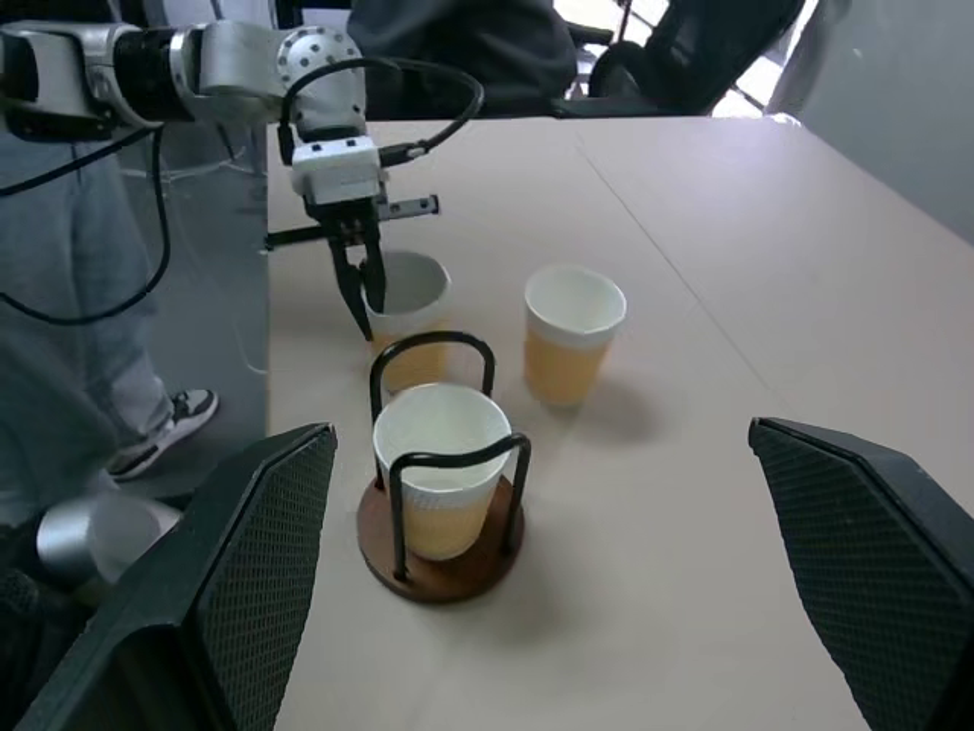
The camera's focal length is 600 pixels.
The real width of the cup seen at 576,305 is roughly 60 millimeters.
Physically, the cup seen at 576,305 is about 101 millimeters in length.
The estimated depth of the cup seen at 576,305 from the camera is 446 millimeters.
